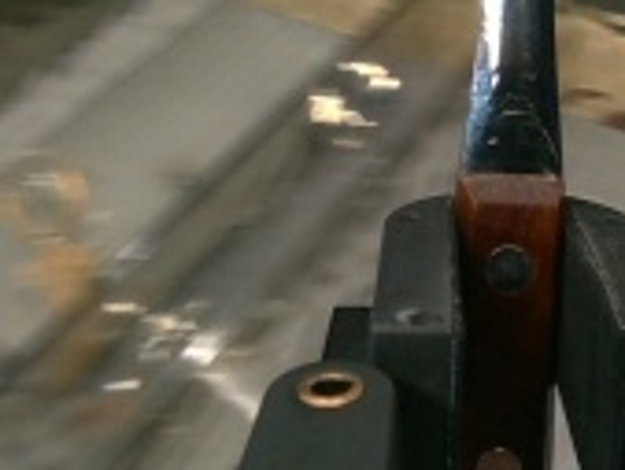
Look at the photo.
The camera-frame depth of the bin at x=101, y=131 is 14.4in.
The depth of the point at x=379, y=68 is 11.1in.
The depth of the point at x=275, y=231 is 10.5in.
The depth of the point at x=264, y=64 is 15.0in.
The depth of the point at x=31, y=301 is 12.3in.
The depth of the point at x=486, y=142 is 3.5in.
